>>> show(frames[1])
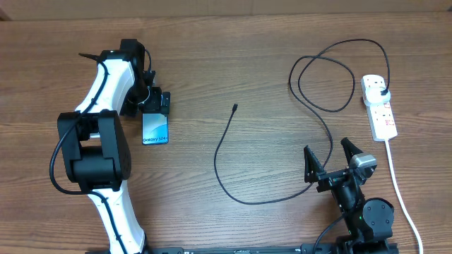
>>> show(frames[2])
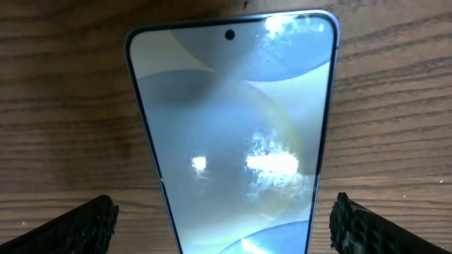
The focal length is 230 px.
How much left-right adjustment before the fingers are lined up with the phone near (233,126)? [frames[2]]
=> 0.4 centimetres to the right to line up with the phone near (233,126).
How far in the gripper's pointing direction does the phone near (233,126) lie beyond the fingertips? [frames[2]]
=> 1.3 centimetres in the pointing direction.
